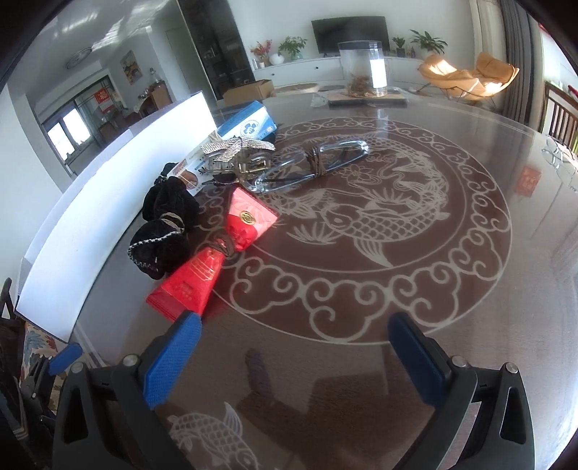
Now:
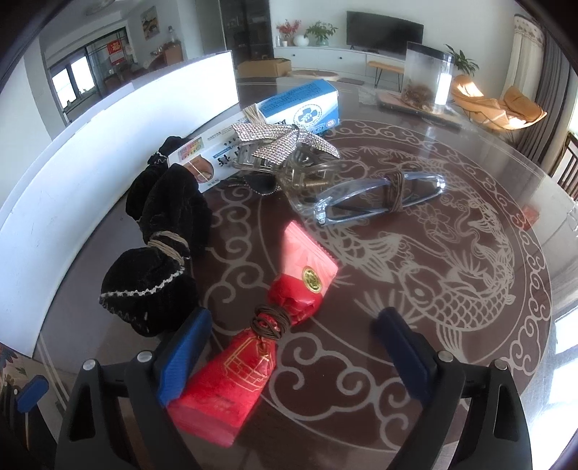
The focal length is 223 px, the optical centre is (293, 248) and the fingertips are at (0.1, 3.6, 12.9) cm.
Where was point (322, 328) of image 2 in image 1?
[263, 252]
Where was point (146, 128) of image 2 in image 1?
[149, 161]
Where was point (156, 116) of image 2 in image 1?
[154, 153]
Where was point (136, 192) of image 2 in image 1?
[149, 201]
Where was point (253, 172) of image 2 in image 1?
[220, 173]
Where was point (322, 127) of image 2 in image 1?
[264, 133]
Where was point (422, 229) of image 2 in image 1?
[345, 181]
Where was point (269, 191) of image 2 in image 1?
[230, 182]
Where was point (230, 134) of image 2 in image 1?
[201, 152]
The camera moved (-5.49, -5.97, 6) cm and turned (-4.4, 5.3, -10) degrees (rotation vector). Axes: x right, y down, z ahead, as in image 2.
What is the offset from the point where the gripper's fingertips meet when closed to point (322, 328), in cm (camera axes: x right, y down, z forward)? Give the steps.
Same point in image 1: (263, 252)
Lens distortion: small
Corrected for the turn = (263, 252) rotated by (4.4, -5.3, 10) degrees = (243, 228)
Disparity in y = 228 - 328 = -100 px
Pixels from centre = 228 - 248 = -20 px
Depth = (focal length * move down - pixels from centre * move ahead) / disparity = (223 * (-5.97) - (-20) * 6) / (-100) = (-1331.31 - (-120)) / (-100) = -1211.31 / (-100) = 12.1 cm
Right of the camera: about 1.7 cm
Down from the camera: about 4.6 cm
From the fingertips = (right, down, depth) - fingertips = (1.7, 4.6, 12.1) - (0.1, 3.6, 12.9) = (1.6, 1.0, -0.8) cm
Is that point where the fingertips would close? yes
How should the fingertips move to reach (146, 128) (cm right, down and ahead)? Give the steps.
Same point in image 1: (149, 161)
Lens distortion: too large to triangulate
Depth by eye: about 18.7 cm
Right of the camera: about -16.9 cm
Down from the camera: about -13.8 cm
From the fingertips = (right, down, depth) - fingertips = (-16.9, -13.8, 18.7) - (0.1, 3.6, 12.9) = (-17.0, -17.4, 5.8) cm
Is that point where the fingertips would close? no
